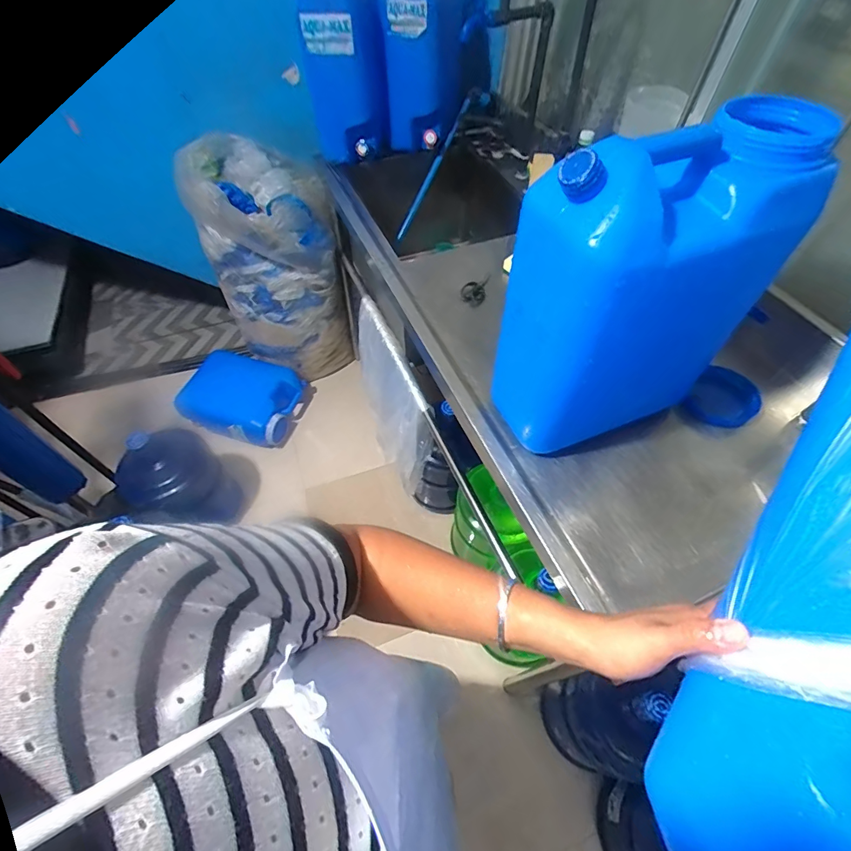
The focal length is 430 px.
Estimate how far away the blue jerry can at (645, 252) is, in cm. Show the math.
Opposite edges: (798, 99), (529, 451)
Physical span ≈ 58.0 cm
Span in the image = √((798 - 529)² + (451 - 99)²) = 443 px
Distance = focal length · physical span / span in the image = 430 · 58.0 / 443 = 56.3 cm
